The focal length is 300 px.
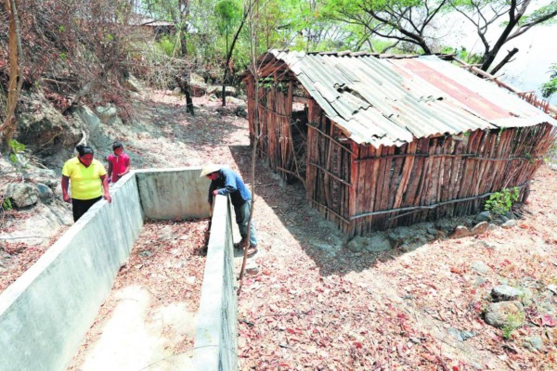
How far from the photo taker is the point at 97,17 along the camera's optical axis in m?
8.12

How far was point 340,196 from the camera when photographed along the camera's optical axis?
634cm

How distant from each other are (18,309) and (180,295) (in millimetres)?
1963

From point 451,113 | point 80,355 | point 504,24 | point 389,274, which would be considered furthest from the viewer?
point 504,24

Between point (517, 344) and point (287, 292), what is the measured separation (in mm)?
3282

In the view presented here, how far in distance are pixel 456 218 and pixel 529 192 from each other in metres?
3.09

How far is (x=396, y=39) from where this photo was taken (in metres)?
14.3

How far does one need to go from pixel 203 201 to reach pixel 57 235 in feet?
9.10

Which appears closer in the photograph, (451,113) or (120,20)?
(451,113)

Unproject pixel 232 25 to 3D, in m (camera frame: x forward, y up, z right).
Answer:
(18.56, 9.84, -2.81)

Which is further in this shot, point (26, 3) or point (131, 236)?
point (26, 3)

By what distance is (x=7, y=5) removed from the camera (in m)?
4.26

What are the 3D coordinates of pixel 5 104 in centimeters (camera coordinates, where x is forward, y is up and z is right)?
(672, 181, -608)

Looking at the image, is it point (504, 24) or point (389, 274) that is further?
point (504, 24)

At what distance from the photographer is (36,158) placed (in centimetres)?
697

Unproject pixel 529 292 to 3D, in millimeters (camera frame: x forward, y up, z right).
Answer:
(5047, -1789, 4195)

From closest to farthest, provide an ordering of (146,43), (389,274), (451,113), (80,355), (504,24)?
(80,355) → (389,274) → (451,113) → (146,43) → (504,24)

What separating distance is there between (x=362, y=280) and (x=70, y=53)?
29.3 feet

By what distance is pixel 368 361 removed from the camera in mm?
3854

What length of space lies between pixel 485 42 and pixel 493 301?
12.6 metres

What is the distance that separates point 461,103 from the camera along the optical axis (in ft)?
23.1

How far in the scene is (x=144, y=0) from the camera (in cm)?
1175

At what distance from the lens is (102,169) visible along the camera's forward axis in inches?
189
